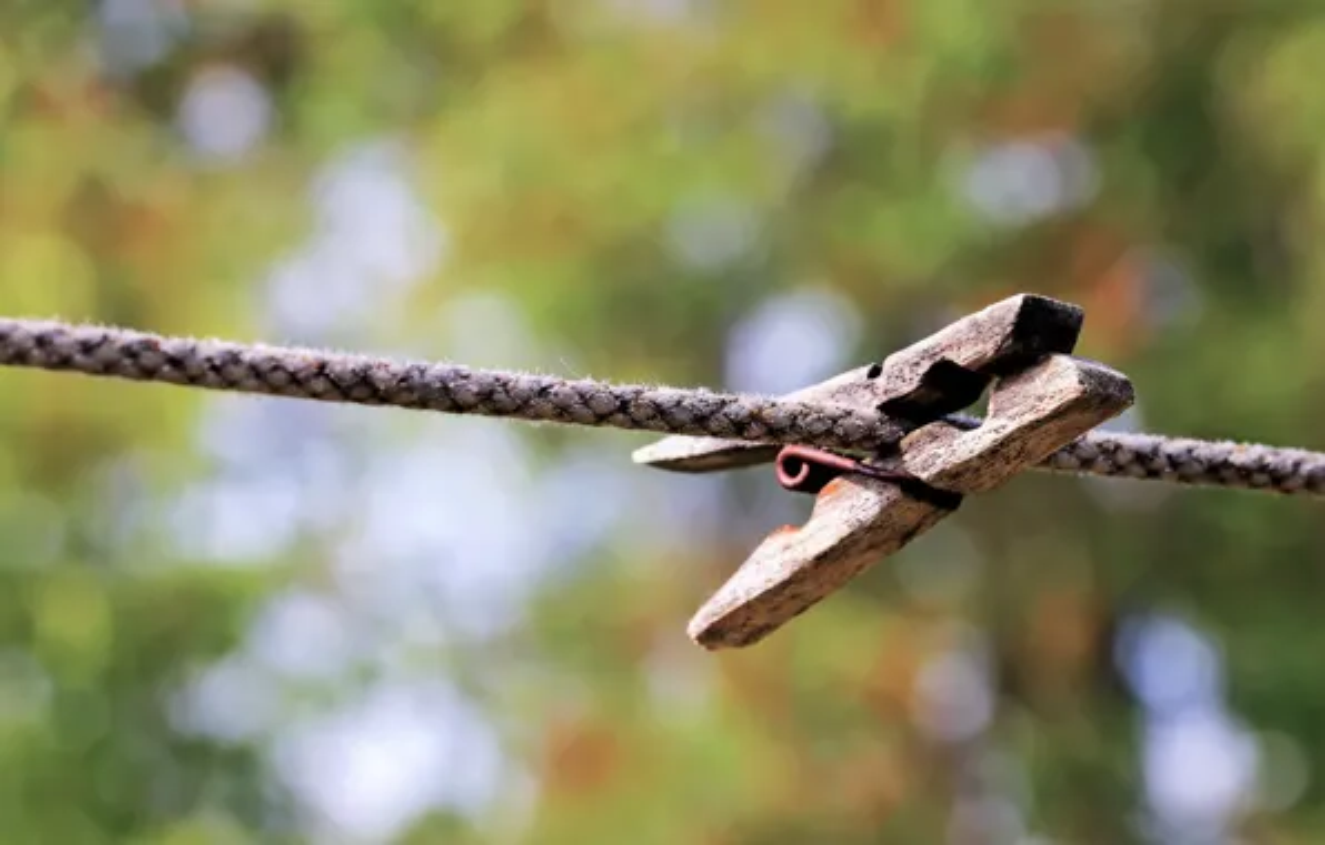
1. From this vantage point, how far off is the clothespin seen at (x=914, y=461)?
Roughly 30.3 centimeters.
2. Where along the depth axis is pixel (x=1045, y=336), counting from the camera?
I'd say 29.8 centimeters.
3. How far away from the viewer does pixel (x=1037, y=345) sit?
Pixel (x=1037, y=345) sits about 29.8 centimeters away.
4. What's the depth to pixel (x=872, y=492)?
The depth is 30.5 centimeters.
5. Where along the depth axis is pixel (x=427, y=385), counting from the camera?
Depth: 28.7 centimeters.
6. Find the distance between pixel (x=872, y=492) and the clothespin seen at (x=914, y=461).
Around 0.7 centimeters, point to point.
